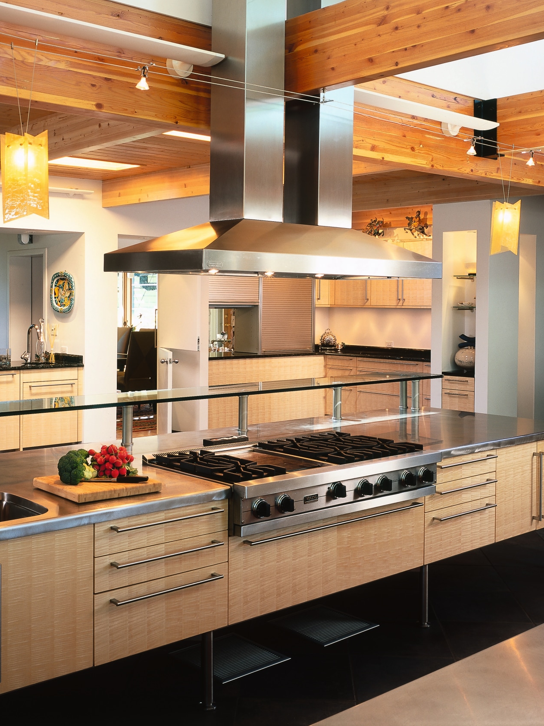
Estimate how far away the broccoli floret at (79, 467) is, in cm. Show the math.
Endpoints: (58, 470), (90, 457)
Physical span ~ 12.8 cm
Span in pixels = sqrt((90 - 58)**2 + (470 - 457)**2) = 35 px
Focal length ~ 780 px
Distance from the camera = focal length * physical span / span in pixels = 780 * 12.8 / 35 = 285.3 cm
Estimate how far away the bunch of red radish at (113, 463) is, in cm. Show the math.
Endpoints: (88, 451), (138, 475)
Physical span ~ 20.8 cm
Span in pixels = sqrt((138 - 88)**2 + (475 - 451)**2) = 55 px
Distance from the camera = focal length * physical span / span in pixels = 780 * 20.8 / 55 = 295.0 cm
